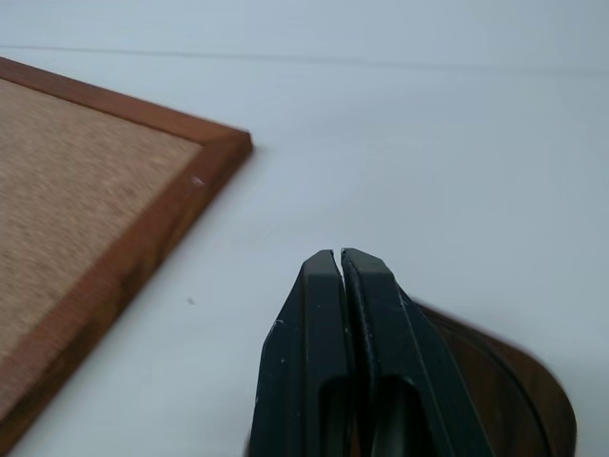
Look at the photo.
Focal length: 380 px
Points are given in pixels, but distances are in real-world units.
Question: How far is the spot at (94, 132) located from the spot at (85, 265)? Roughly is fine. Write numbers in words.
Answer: Nine centimetres.

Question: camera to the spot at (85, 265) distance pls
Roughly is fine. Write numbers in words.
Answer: Sixteen centimetres.

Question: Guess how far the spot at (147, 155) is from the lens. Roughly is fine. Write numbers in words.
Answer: Twenty centimetres.

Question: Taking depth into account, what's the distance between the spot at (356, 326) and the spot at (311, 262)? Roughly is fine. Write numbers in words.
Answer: Two centimetres.

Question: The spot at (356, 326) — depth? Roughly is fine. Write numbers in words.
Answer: Seven centimetres.

